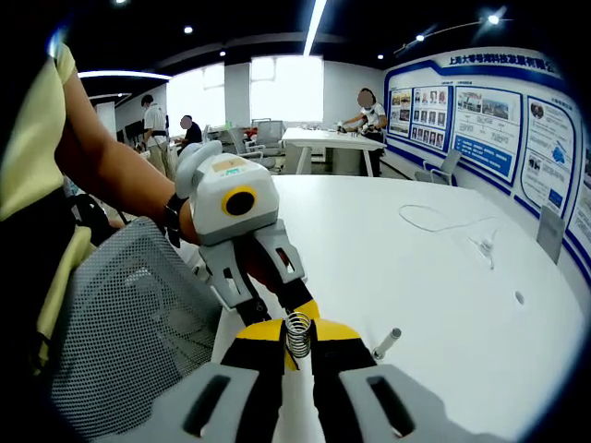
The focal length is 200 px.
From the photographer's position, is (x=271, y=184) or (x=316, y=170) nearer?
(x=271, y=184)

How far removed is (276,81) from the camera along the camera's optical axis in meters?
3.420

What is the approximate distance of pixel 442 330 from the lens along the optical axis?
196mm

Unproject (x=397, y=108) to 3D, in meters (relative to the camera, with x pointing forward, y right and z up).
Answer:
(3.130, 2.067, 2.522)

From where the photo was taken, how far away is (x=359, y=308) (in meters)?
0.249

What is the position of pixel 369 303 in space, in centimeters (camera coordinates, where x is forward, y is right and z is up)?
(25.6, 10.3, -10.8)

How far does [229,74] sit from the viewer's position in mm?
3232

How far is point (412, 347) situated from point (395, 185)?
0.640 meters

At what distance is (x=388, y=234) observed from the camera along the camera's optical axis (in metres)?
0.402

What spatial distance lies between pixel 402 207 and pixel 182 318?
59.1cm

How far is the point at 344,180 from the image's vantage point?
27.77 inches

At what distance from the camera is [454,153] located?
1.799 metres

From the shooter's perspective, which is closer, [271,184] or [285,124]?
[271,184]

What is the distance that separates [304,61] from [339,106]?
4.538 feet

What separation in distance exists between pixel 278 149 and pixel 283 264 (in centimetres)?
309.9

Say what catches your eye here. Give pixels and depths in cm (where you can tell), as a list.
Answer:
- steel spring (295, 334): 10.8 cm
- mesh chair (129, 324)

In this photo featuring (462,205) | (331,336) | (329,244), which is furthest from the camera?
(462,205)

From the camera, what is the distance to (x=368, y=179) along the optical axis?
0.732 m
